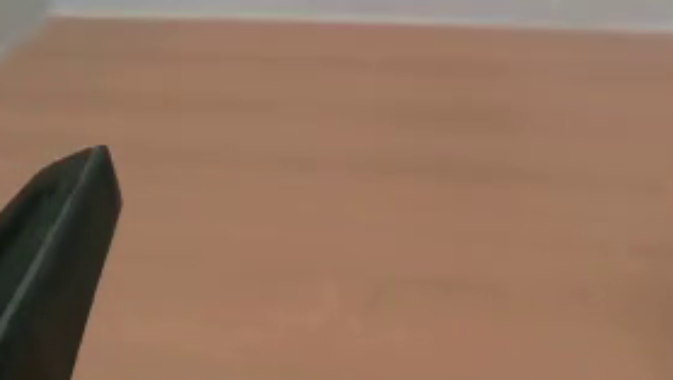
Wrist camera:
camera range to the point at 582,296: 49 cm
nearest to cam (the point at 85,8|the point at 64,95): the point at 64,95
measured depth of the point at 13,64: 88 cm
depth to the point at 233,122: 72 cm
depth reading for the point at 495,44: 86 cm
